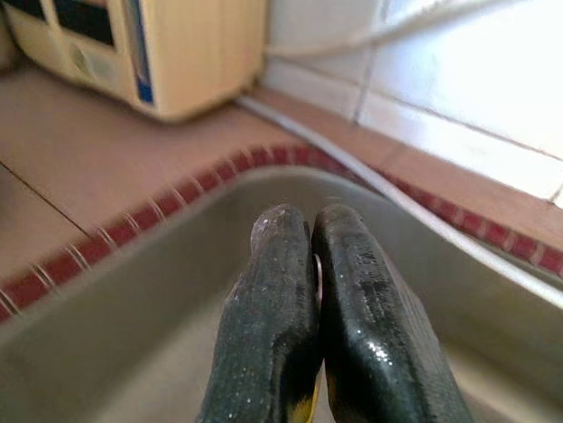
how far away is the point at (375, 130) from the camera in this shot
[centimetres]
37.0 centimetres

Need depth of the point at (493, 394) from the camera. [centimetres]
32.0 centimetres

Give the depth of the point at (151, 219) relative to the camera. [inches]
9.8 inches

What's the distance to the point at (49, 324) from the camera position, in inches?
8.2 inches

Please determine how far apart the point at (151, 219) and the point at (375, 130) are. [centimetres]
24.0 centimetres

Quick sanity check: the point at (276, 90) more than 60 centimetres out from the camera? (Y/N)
N

